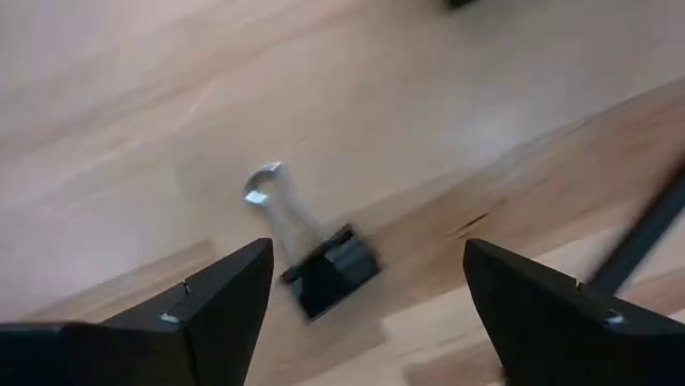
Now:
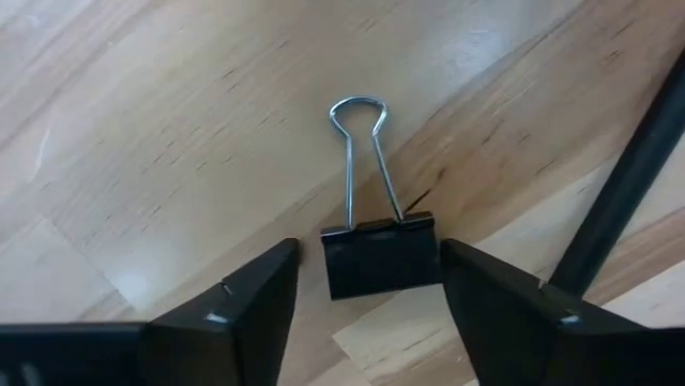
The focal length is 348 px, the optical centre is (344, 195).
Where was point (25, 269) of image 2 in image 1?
[149, 208]
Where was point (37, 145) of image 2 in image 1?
[200, 112]
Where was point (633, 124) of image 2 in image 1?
[644, 208]
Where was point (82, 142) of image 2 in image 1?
[236, 118]
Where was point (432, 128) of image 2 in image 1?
[502, 174]
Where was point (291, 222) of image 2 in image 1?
[377, 221]
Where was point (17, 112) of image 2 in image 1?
[195, 83]
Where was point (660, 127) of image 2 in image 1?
[665, 213]
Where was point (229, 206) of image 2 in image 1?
[333, 196]
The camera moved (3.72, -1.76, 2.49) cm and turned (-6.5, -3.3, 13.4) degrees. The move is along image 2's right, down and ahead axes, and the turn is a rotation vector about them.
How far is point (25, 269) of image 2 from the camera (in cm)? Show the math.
Same point in image 1: (149, 208)
Lens distortion: small
Corrected for the turn = (149, 208) rotated by (6.5, 3.3, -13.4) degrees = (179, 210)
Disparity in x = 179 - 25 = 154 px
Pixels from centre = 179 - 344 = -165 px
Depth = (focal length * move right - pixels from centre * move ahead) / disparity = (348 * 3.72 - (-165) * 2.49) / 154 = (1294.56 - (-410.85)) / 154 = 1705.41 / 154 = 11.1 cm
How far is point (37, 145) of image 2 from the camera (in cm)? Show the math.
Same point in image 1: (200, 112)
Lens distortion: small
Corrected for the turn = (200, 112) rotated by (6.5, 3.3, -13.4) degrees = (199, 106)
Disparity in x = 199 - 37 = 162 px
Pixels from centre = 199 - 344 = -145 px
Depth = (focal length * move right - pixels from centre * move ahead) / disparity = (348 * 3.72 - (-145) * 2.49) / 162 = (1294.56 - (-361.05)) / 162 = 1655.61 / 162 = 10.2 cm
